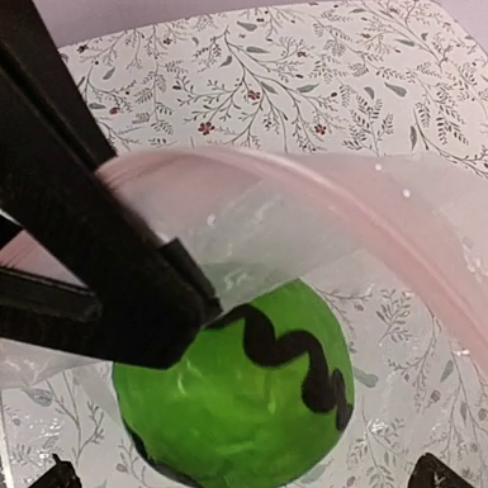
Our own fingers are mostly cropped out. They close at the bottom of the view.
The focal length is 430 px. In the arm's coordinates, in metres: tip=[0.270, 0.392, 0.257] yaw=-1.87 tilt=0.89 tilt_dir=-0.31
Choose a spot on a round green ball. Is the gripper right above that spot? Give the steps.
Round green ball: pixel (235, 387)
Where the gripper would land: (243, 479)
Offset right in the picture ≈ -0.003 m
Offset up in the picture ≈ 0.026 m
Picture right, in the arm's axes = (cos(yaw), sin(yaw)) = (cos(-1.87), sin(-1.87)) = (-0.295, -0.956)
Picture up, in the arm's axes = (-sin(yaw), cos(yaw)) = (0.956, -0.295)
Move = offset right × picture right + offset up × picture up = -0.003 × (-0.295, -0.956) + 0.026 × (0.956, -0.295) = (0.026, -0.005) m
Goal = tip + move = (0.270, 0.392) + (0.026, -0.005) = (0.296, 0.387) m
Distance to move = √(0.026² + (-0.005)²) = 0.026 m
Lined up (within 0.02 m)? 0.026 ≥ 0.02, so no
